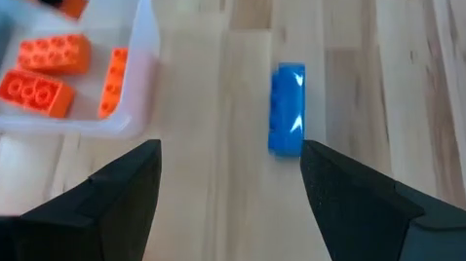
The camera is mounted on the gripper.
* **end effector to the blue studded plastic brick near (x=287, y=116) axial (centimeters):** 10.7
* **the block near (x=28, y=90) approach depth from the jaw tips (centimeters):** 17.4
